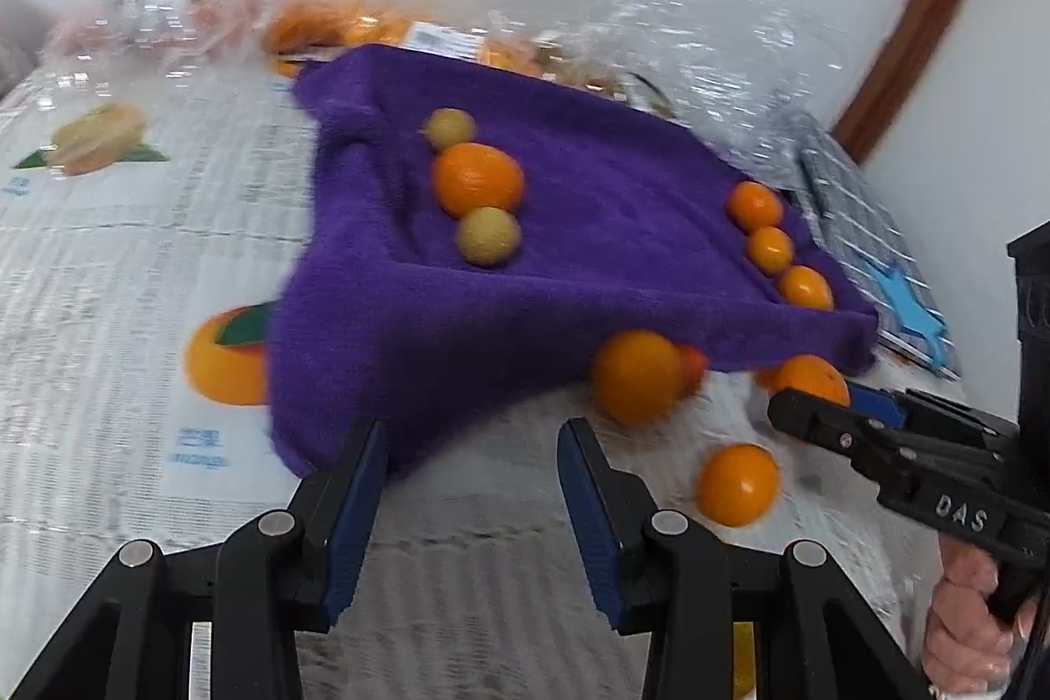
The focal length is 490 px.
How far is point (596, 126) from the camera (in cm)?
33.2
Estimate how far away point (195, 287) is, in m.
0.152
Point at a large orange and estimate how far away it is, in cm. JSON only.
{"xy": [636, 377], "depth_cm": 16.0}
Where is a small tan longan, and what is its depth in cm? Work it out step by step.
Location: (486, 237)
Edges: (458, 248), (518, 224)
Apparent size = sqrt((518 - 458)^2 + (248 - 224)^2) = 65 px
Physical size: about 2.6 cm
Depth = focal length * physical size / apparent size = 490 * 2.6 / 65 = 19.6 cm
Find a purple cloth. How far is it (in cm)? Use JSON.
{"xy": [385, 326], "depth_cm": 13.2}
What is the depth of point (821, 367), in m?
0.178
